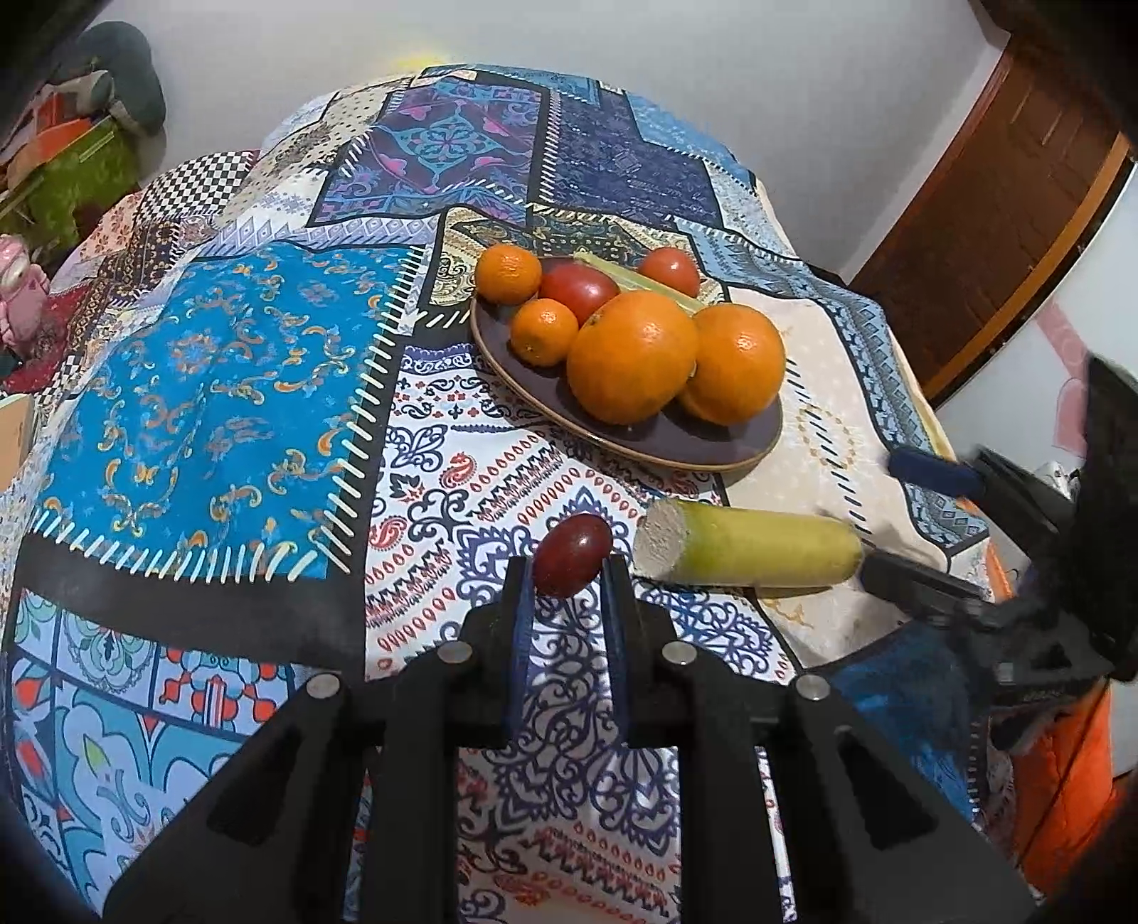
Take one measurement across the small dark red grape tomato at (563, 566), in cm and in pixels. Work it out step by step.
Physical size ≈ 2.7 cm
Edge pixels: (546, 596), (595, 514)
Size in pixels = √((595 - 546)² + (596 - 514)²) = 96 px
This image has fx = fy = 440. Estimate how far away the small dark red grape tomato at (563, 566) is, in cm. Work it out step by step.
Distance from the camera = focal length · physical size / size in pixels = 440 · 2.7 / 96 = 12.4 cm
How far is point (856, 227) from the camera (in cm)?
161.4
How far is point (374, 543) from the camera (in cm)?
15.1
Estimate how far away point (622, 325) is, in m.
0.172
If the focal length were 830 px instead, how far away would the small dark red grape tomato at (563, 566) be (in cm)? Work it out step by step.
Distance from the camera = focal length · physical size / size in pixels = 830 · 2.7 / 96 = 23.3 cm
